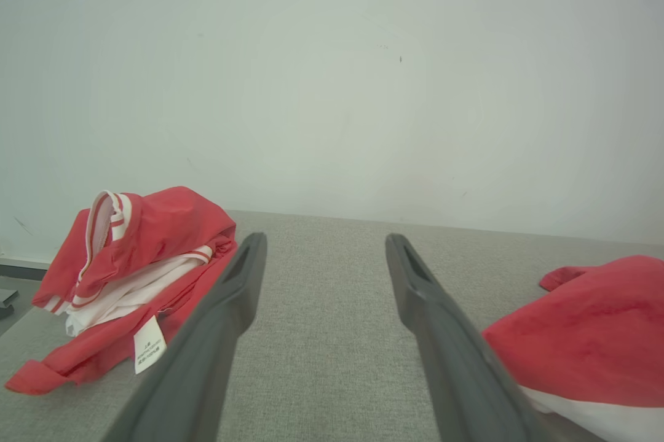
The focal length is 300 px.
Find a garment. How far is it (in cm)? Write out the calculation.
Pixel: (160, 231)
Edges: (66, 382), (183, 187)
Size in the image = sqrt((183 - 66)^2 + (382 - 187)^2) = 227 px
Real size ≈ 19.1 cm
Depth = focal length * real size / size in the image = 300 * 19.1 / 227 = 25.2 cm
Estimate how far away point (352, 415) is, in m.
0.20
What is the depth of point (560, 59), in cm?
51.1
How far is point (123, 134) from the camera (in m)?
0.60
